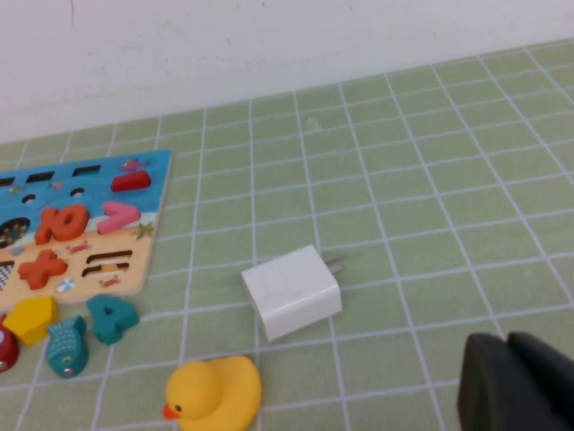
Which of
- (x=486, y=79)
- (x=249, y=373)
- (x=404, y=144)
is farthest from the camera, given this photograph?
(x=486, y=79)

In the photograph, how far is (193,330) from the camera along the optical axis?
1.193ft

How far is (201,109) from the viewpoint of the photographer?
582 millimetres

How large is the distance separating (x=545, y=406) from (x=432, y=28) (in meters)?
0.538

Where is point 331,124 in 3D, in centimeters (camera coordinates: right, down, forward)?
(5.0, -9.5, 52.5)

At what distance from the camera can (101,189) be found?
49.1 cm

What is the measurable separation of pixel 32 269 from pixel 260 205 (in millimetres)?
182

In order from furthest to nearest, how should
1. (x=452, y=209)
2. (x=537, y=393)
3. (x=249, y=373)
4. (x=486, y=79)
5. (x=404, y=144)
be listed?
(x=486, y=79), (x=404, y=144), (x=452, y=209), (x=249, y=373), (x=537, y=393)

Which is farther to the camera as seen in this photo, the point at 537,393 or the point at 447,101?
the point at 447,101

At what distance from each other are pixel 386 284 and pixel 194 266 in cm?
14.3

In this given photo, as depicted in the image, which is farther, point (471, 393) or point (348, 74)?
point (348, 74)

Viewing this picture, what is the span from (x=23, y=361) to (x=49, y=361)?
0.032 metres

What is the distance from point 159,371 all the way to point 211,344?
0.118 ft

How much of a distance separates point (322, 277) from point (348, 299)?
0.110 ft

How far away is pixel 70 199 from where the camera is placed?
1.594 ft

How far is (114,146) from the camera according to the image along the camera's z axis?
1.810 feet

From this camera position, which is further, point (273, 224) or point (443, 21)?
point (443, 21)

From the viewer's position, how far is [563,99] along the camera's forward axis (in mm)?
498

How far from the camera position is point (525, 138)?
46.4 cm

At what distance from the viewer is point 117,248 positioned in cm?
43.0

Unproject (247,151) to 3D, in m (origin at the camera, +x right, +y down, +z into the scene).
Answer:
(-0.030, -0.067, 0.512)

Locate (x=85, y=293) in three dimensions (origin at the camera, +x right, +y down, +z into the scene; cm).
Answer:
(-14.2, 5.2, 40.0)

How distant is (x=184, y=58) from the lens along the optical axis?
55.3 cm
